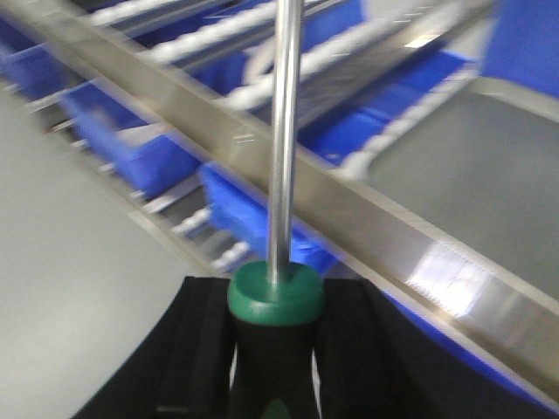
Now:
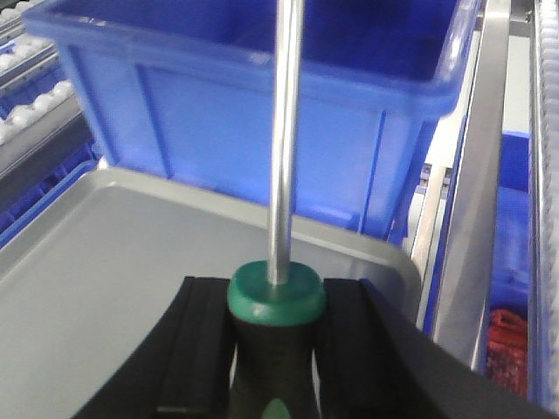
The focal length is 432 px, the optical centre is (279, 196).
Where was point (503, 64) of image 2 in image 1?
out of view
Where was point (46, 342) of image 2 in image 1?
[451, 189]
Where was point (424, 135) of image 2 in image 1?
out of view
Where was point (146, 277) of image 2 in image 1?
[527, 162]
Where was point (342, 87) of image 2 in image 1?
out of view
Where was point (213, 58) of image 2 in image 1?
out of view
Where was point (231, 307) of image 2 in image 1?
on the gripper
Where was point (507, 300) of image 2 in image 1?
out of view
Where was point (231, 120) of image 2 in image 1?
out of view
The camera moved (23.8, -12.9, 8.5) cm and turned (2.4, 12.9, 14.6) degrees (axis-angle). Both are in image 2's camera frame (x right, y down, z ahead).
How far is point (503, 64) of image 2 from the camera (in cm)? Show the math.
In image 1: out of view, so can't triangulate
Depth ≈ 58.8 cm
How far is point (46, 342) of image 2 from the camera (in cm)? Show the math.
In image 1: (451, 189)
Lens distortion: small
Without the rotation = (451, 189) rotated by (-2.4, -12.9, -14.6) degrees = (342, 178)
Disparity in x = 342 - 46 = 296 px
Pixels from centre = 342 - 279 = 63 px
Depth = (focal length * move right - pixels from centre * move ahead) / disparity = (432 * 23.8 - 63 * 8.5) / 296 = (10281.6 - 535.5) / 296 = 9746.1 / 296 = 32.9 cm
